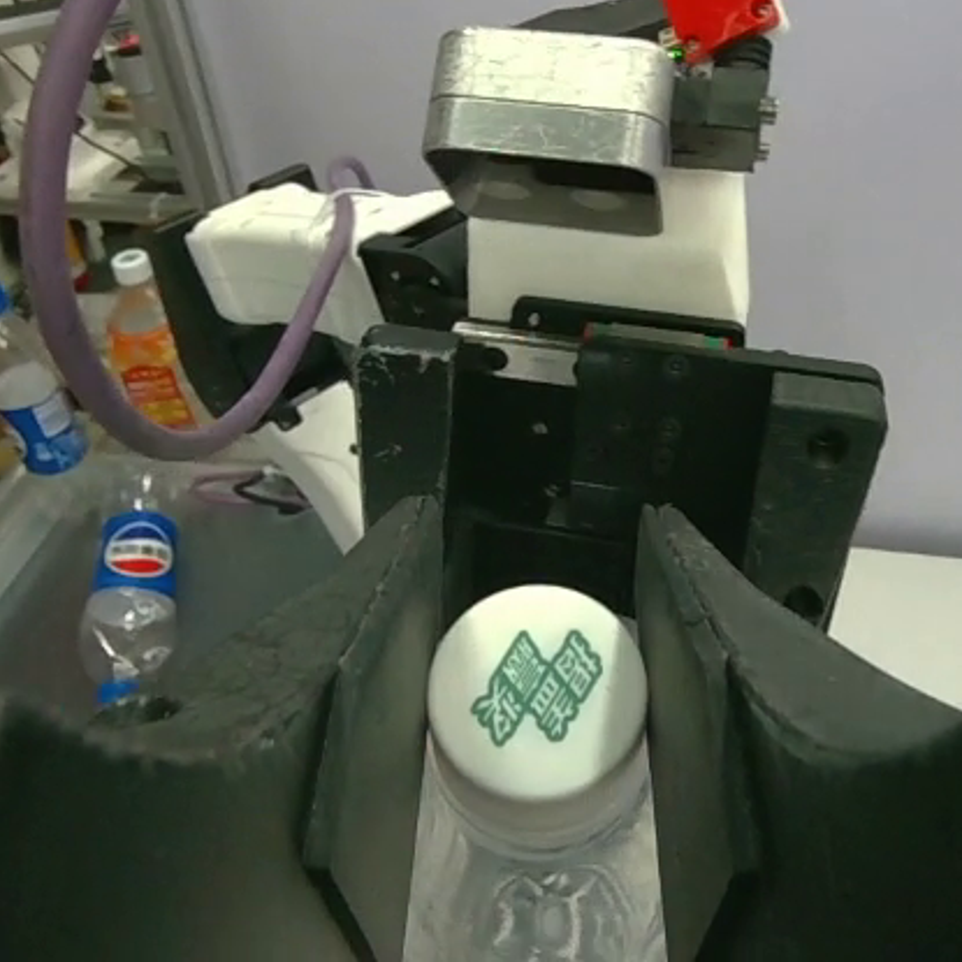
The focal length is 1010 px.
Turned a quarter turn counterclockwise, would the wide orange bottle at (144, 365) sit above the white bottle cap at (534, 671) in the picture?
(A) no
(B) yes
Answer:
A
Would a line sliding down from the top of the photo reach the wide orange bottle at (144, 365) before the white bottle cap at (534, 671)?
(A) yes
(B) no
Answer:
A
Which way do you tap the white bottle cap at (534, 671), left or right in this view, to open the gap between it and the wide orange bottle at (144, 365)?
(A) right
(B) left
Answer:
A
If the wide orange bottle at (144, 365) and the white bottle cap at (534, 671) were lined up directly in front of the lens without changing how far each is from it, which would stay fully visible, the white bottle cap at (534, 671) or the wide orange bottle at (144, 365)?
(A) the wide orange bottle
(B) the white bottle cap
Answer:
B
